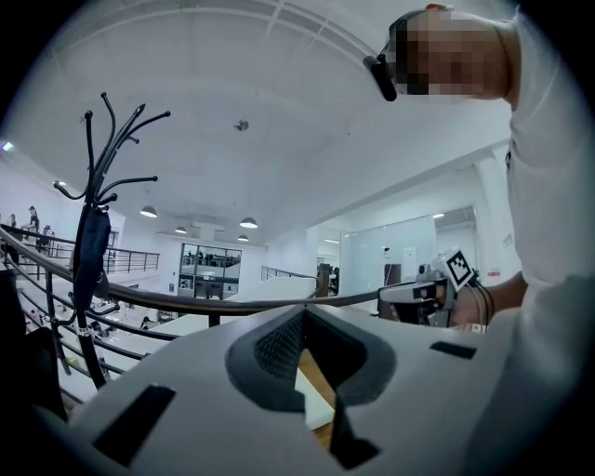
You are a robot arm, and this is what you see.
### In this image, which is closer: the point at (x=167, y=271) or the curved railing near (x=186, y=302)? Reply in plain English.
Comparing how far the point at (x=167, y=271) and the curved railing near (x=186, y=302) are from the camera, the nearer is the curved railing near (x=186, y=302).

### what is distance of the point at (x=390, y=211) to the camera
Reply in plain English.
Along the camera's viewing axis, the point at (x=390, y=211) is 10.9 ft out.

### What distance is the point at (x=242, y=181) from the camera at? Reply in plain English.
From where the picture was taken, the point at (x=242, y=181) is about 12.7 ft away.

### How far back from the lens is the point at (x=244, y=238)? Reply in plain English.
The distance between the camera and the point at (x=244, y=238) comes out to 21.1 ft.

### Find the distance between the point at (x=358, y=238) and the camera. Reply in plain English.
The camera is separated from the point at (x=358, y=238) by 13.9 ft.

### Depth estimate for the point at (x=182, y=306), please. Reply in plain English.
Relative to the camera, the point at (x=182, y=306) sits at a depth of 1.8 ft.

